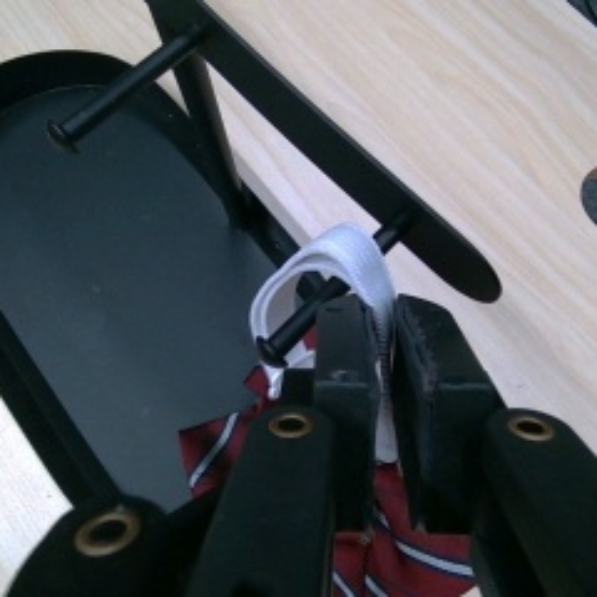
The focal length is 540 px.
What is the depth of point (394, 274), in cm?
30.6
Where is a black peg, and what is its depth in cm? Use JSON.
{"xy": [68, 130], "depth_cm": 11.8}
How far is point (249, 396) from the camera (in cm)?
28.2
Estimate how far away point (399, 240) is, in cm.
11.6
